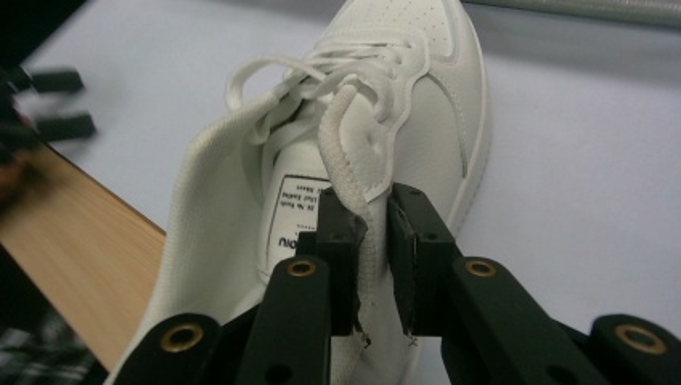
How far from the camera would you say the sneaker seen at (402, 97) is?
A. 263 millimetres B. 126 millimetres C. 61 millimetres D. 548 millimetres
B
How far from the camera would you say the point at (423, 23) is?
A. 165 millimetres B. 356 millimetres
A
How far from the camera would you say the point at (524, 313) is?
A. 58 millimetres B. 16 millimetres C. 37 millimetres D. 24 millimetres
A
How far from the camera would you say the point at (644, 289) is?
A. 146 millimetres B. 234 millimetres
A
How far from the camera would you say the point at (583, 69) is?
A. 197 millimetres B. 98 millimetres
A
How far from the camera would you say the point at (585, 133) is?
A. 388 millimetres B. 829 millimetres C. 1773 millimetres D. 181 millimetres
D
